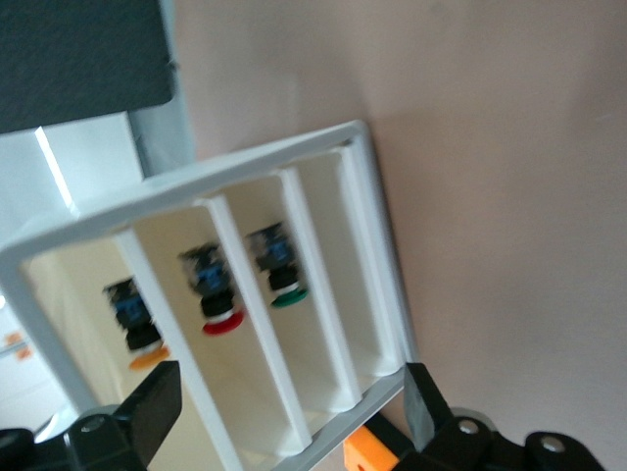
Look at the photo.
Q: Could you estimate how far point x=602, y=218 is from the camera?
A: ~0.228 m.
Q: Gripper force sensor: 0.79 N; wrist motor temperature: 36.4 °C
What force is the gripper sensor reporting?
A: The gripper force sensor reports 0.79 N.
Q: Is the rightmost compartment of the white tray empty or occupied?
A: The rightmost compartment is empty.
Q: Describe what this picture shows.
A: A robot gripper's black fingers are near a white divided tray holding three push-button parts with orange, red and green caps, on a plain light surface.
